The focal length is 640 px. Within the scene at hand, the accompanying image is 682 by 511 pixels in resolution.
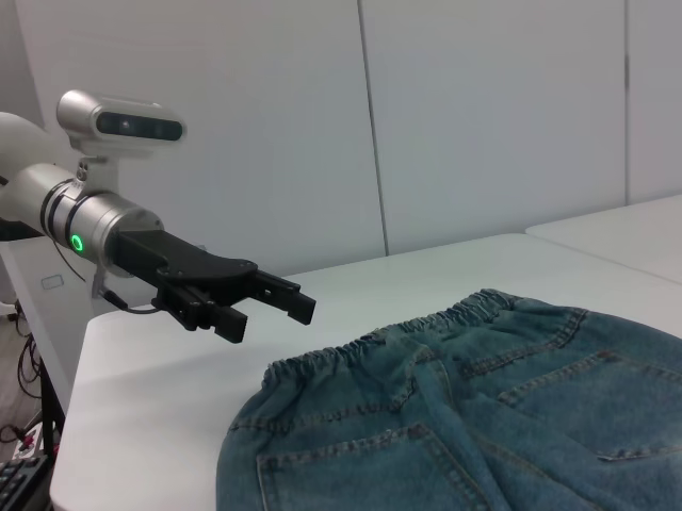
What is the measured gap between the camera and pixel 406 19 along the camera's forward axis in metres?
0.813

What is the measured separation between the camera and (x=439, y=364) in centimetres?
48.8

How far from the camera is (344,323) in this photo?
67.0 cm

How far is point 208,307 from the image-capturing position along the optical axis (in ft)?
1.445

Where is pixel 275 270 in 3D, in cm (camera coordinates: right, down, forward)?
(-9.8, 1.9, 87.3)

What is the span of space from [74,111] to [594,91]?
0.714 metres

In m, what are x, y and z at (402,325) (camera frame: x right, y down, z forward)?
(0.050, 0.063, 0.590)

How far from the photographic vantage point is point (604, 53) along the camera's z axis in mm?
904

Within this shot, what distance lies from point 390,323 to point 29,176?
352 millimetres

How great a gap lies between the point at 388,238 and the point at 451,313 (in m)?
0.317

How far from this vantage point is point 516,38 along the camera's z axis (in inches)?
33.90

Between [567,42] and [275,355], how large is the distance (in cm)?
59.7

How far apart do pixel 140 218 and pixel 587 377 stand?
0.359m

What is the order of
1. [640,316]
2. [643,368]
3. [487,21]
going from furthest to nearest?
1. [487,21]
2. [640,316]
3. [643,368]

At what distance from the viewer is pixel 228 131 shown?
0.799 m

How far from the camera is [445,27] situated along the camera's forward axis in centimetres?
83.0

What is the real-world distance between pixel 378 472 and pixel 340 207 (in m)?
0.516

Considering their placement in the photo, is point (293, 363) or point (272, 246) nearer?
point (293, 363)

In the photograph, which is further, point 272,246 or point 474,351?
point 272,246

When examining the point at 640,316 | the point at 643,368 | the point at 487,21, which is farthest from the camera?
the point at 487,21

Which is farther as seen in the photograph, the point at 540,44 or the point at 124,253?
the point at 540,44

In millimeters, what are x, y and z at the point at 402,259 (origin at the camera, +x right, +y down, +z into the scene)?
(74, 3, 882)

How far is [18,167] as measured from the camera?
52.4 centimetres
